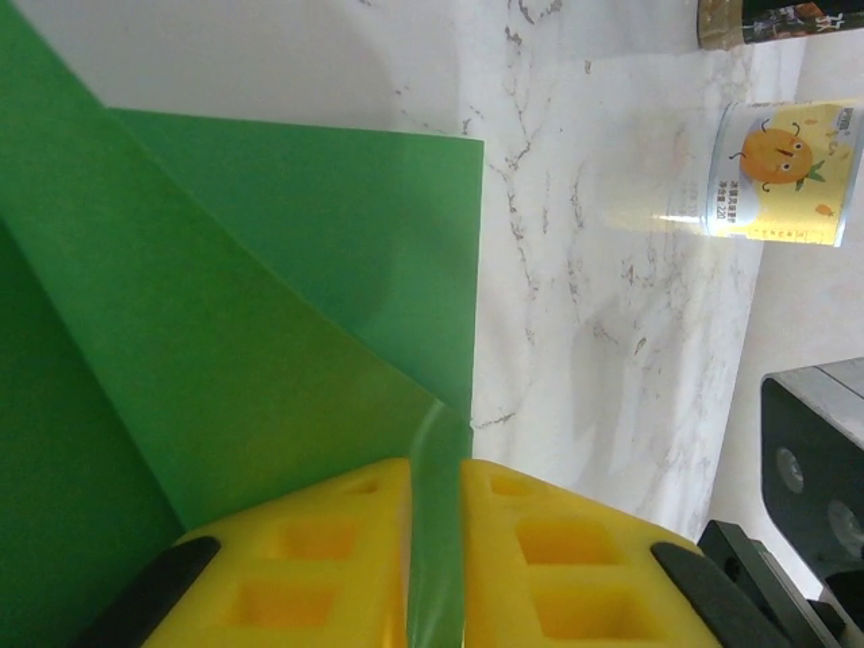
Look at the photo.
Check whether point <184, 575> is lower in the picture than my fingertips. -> Yes.
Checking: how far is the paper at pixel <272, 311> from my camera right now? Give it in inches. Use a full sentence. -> Along the camera's viewing axis, the paper at pixel <272, 311> is 2.8 in out.
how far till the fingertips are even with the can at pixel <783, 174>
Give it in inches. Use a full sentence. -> In the pointing direction, the distance still to close between the jaws and the can at pixel <783, 174> is 7.7 in.
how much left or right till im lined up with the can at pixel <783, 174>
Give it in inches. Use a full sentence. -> The horizontal offset in the image from the tool tip to the can at pixel <783, 174> is 6.7 in right.
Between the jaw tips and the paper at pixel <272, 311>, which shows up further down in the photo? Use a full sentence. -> The jaw tips are further down in the photo.
